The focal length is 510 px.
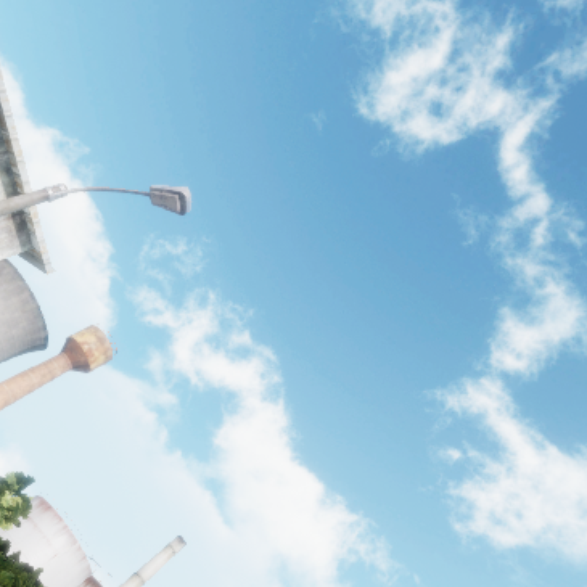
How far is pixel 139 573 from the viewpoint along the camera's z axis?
55904 mm

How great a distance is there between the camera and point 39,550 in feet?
193

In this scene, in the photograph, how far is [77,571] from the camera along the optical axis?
61.4 m

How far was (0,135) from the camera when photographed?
13.1m

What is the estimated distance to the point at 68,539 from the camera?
200 feet

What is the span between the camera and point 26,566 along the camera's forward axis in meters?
32.4
